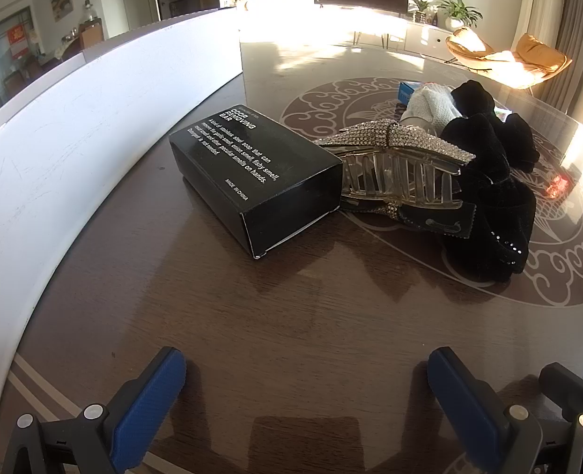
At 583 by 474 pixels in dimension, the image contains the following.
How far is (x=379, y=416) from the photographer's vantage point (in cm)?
9.5

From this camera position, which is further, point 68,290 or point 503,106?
point 503,106

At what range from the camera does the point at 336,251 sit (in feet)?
0.49

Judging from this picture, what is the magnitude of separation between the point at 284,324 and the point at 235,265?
41mm

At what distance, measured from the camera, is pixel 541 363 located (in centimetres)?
9.7

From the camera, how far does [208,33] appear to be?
0.24m

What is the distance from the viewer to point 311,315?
12.7 centimetres

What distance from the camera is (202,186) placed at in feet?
0.51

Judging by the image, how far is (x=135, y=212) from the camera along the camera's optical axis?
0.574 feet

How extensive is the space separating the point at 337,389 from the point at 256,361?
0.119 ft

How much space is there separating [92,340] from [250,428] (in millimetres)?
94

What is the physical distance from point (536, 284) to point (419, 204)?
0.10 m

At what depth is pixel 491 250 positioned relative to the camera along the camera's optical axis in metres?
0.12

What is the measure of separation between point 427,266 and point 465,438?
0.313ft

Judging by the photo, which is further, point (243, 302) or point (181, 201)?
point (181, 201)

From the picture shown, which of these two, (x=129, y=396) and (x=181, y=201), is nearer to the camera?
(x=129, y=396)

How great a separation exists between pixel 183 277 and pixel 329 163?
9.3 centimetres

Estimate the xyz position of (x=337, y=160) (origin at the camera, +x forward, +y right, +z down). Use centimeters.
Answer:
(13.7, 2.2, -3.8)

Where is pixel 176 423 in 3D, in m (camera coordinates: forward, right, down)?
(0.095, -0.050, 0.076)

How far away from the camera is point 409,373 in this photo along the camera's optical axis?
10.6 centimetres

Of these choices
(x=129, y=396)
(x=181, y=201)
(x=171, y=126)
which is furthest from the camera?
(x=171, y=126)

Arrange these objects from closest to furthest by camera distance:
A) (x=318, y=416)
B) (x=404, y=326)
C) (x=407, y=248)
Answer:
(x=318, y=416) → (x=404, y=326) → (x=407, y=248)

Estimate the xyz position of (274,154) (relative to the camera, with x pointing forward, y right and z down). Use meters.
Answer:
(0.143, -0.009, -0.042)
